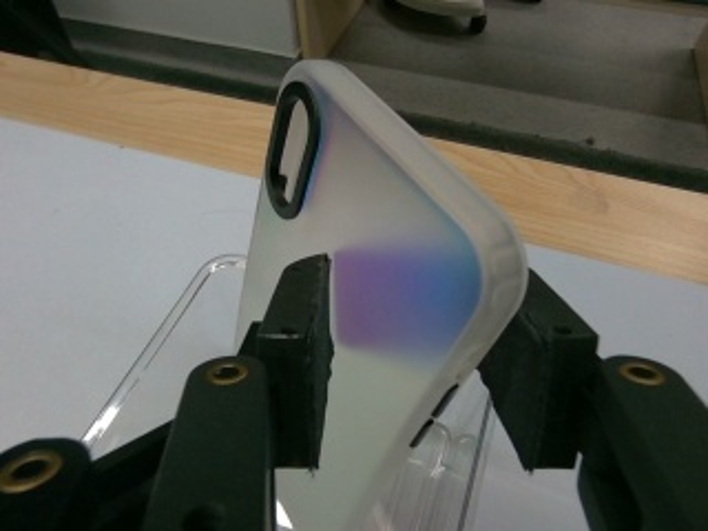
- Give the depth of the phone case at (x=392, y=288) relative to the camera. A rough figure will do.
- 4 inches
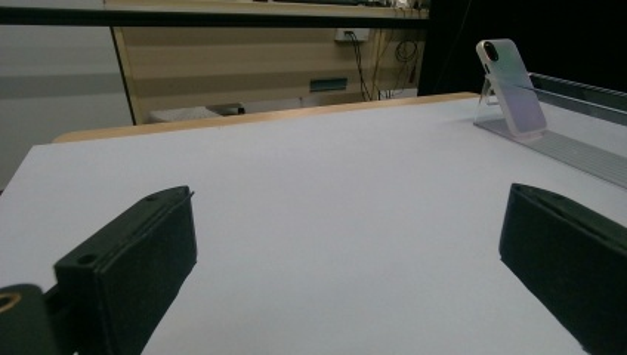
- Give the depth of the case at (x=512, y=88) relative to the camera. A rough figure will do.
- 17 inches
